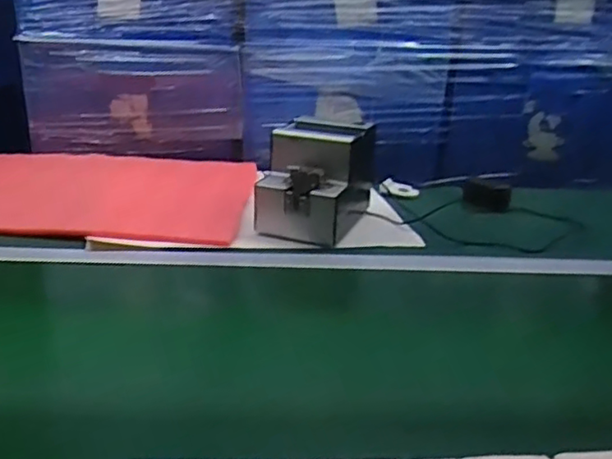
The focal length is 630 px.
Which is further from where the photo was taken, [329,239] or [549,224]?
[549,224]

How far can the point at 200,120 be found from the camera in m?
1.25

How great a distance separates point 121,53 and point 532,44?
2.663 ft

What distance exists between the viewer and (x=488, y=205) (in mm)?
1117

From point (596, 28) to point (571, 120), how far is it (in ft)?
0.60

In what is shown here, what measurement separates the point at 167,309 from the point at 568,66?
948 millimetres

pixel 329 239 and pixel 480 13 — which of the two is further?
pixel 480 13

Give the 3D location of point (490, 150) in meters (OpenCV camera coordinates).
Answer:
(0.392, -0.167, 1.369)

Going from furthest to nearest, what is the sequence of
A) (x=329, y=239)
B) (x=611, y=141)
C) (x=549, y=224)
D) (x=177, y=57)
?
1. (x=611, y=141)
2. (x=177, y=57)
3. (x=549, y=224)
4. (x=329, y=239)

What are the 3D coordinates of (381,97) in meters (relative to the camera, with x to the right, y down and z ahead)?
(0.145, -0.256, 1.240)

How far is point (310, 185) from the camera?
2.901ft

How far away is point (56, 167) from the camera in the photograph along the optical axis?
1188 mm

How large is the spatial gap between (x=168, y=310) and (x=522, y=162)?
0.80 metres

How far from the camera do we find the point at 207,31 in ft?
3.89

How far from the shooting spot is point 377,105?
1.25 m

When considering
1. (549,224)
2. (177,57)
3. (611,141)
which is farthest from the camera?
(611,141)

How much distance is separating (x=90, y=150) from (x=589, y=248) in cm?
92.4

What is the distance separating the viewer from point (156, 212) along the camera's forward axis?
1071 millimetres

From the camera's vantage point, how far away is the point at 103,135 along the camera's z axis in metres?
1.23

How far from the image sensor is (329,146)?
90.6cm

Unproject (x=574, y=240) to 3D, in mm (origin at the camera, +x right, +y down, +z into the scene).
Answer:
(436, 18, 1051)

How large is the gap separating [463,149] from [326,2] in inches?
16.96

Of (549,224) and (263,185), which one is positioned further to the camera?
(549,224)
